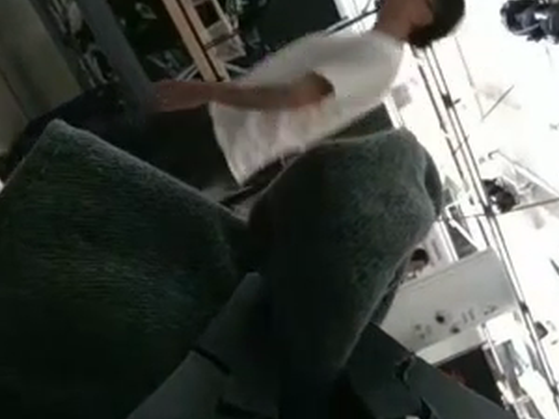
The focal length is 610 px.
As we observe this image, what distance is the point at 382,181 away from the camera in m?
0.105

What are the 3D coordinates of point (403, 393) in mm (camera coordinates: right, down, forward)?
(13, 20, 67)

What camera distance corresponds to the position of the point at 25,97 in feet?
8.373

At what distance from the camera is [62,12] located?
2.855 meters

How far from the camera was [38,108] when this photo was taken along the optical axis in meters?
2.622

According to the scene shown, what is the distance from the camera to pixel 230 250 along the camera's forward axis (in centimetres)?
13.7

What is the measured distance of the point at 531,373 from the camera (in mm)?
4923

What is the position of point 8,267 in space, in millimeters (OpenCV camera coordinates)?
(-58, 12, 125)

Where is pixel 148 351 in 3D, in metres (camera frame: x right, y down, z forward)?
(-0.028, 0.030, 0.126)

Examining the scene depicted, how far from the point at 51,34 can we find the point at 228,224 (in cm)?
310.0

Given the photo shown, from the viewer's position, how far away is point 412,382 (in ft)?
0.227

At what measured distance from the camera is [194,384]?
0.219ft

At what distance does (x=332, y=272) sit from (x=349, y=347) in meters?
0.020

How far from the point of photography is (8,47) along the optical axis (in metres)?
2.605

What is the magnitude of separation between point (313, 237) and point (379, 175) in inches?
0.66
